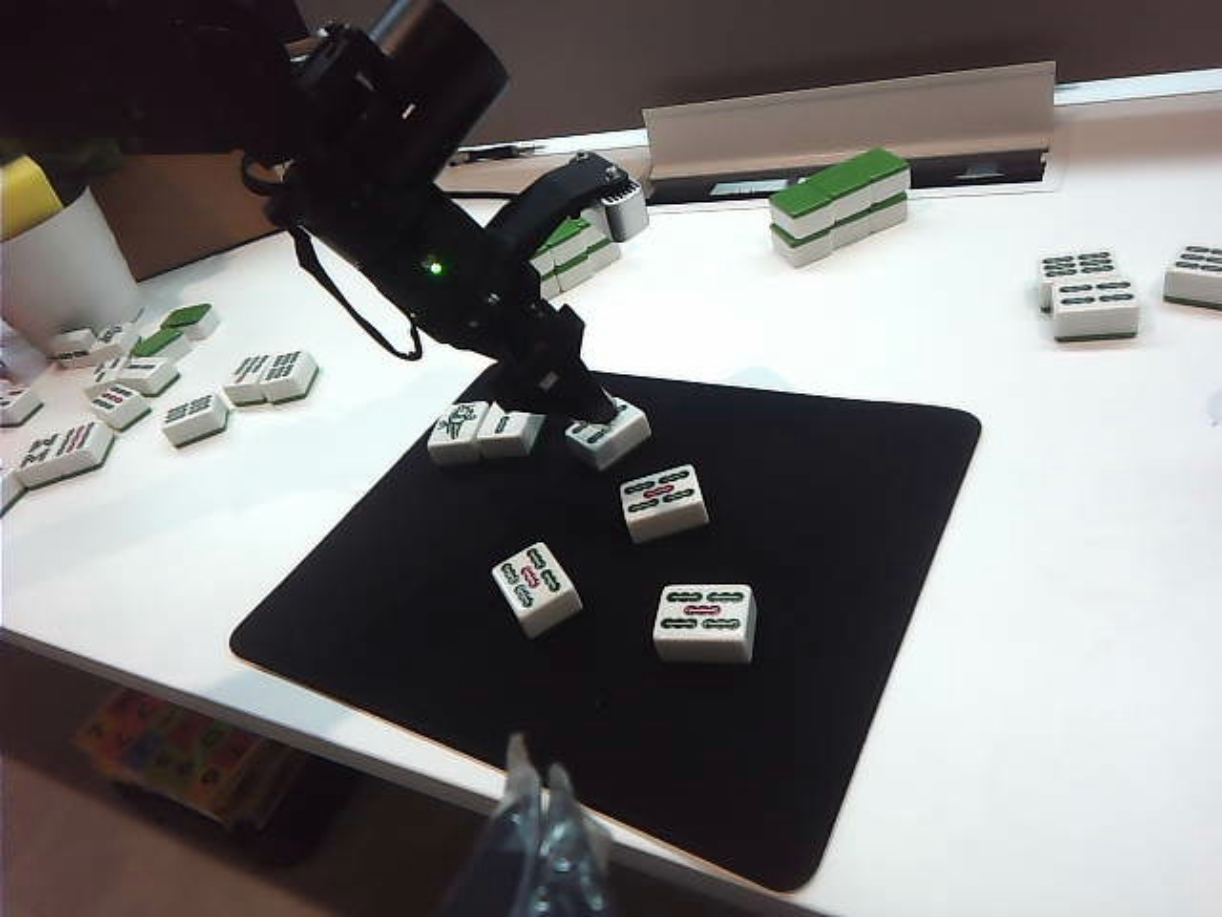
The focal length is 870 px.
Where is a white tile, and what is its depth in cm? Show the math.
Position in the image: (537, 587)
Endpoints: (510, 604), (564, 572)
Size in the image = √((564 − 510)² + (604 − 572)²) = 63 px
Actual size ≈ 3.2 cm
Depth = focal length × actual size ÷ size in the image = 870 × 3.2 ÷ 63 = 44.2 cm
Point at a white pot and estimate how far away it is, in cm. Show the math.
Position in the image: (65, 277)
Endpoints: (35, 226), (81, 327)
Size in the image = √((81 − 35)² + (327 − 226)²) = 111 px
Actual size ≈ 10.9 cm
Depth = focal length × actual size ÷ size in the image = 870 × 10.9 ÷ 111 = 85.4 cm
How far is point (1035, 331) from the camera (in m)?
0.527
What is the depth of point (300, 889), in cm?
126.8
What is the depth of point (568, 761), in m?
0.390
